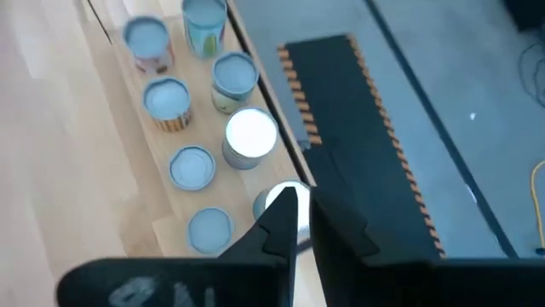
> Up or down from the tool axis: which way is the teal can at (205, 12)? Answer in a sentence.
To aim directly at the teal can at (205, 12), the end effector must shift, in its own frame, up.
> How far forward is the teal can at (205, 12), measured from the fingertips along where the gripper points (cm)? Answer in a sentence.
Counting only the direction the gripper points, the teal can at (205, 12) is ahead of the jaw tips by 34.3 centimeters.
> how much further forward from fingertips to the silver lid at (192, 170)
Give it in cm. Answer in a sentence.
The silver lid at (192, 170) lies ahead of the gripper tips, along the gripper axis, by 26.0 centimeters.
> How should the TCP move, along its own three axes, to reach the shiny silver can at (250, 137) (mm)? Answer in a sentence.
Measured from the fingertips in the gripper frame, the shiny silver can at (250, 137) lies 37 millimeters left, 50 millimeters down and 236 millimeters forward.
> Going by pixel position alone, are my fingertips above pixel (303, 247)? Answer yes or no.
Yes.
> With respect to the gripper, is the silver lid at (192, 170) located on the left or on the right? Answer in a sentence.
Aligning the TCP with the silver lid at (192, 170) requires a shift to the left.
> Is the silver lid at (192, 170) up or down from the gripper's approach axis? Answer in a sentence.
In the gripper's frame, the vertical direction toward the silver lid at (192, 170) is down.
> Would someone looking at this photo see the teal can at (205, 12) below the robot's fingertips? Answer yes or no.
No.
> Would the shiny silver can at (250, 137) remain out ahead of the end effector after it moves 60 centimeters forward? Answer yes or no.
no
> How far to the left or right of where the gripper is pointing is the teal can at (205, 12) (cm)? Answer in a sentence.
The off-center distance of the teal can at (205, 12) from the gripper centerline is 10.6 centimeters left.
